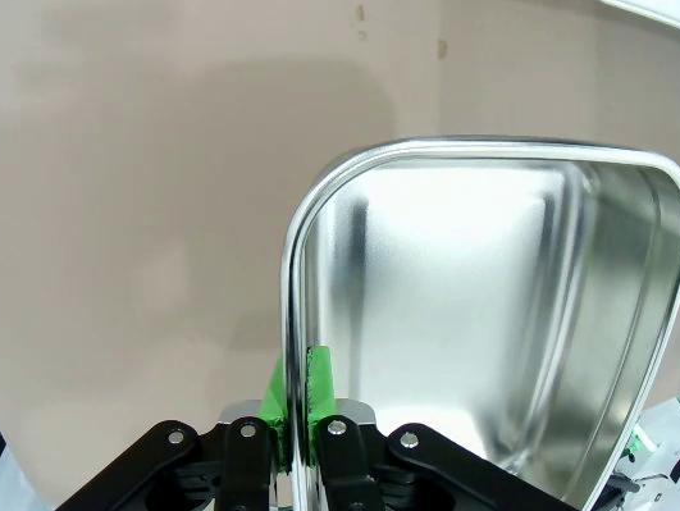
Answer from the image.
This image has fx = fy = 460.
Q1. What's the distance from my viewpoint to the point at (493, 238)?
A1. roughly 18.9 centimeters

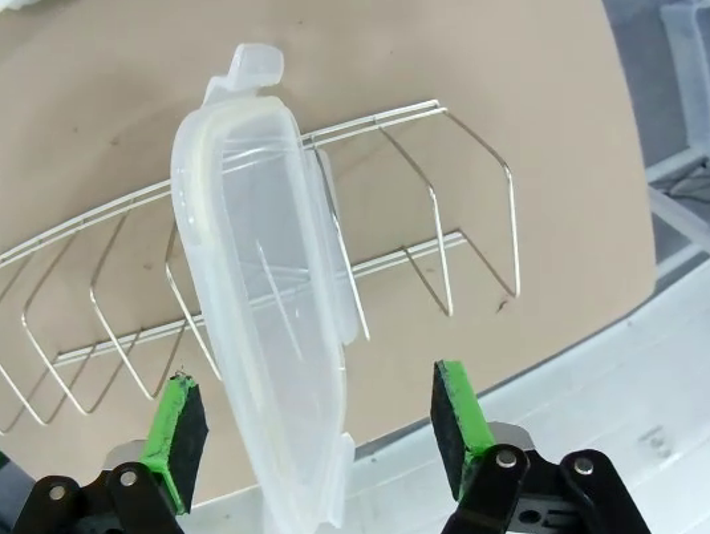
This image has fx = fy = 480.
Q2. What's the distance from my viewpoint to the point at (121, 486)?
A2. roughly 8.5 centimeters

